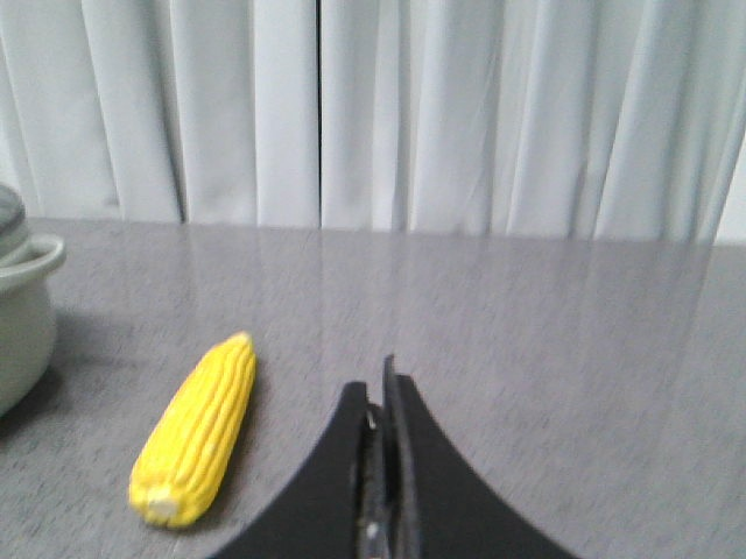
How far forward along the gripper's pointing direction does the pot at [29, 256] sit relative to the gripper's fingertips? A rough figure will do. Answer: 29 cm along the approach axis.
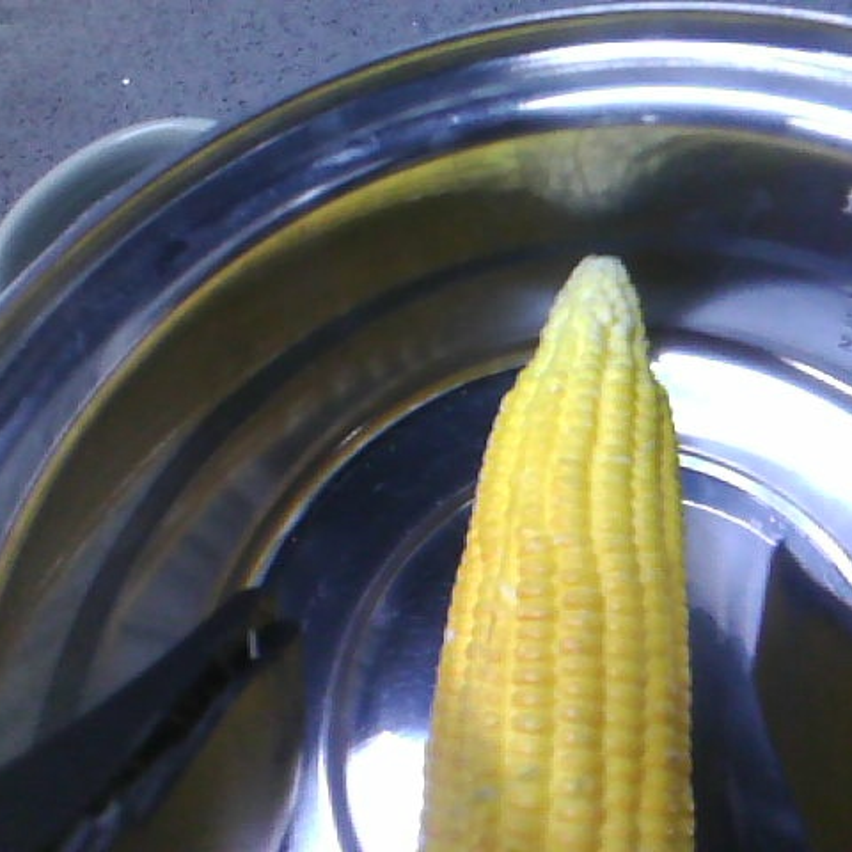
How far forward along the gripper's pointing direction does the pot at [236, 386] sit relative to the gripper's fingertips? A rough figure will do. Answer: 8 cm along the approach axis.
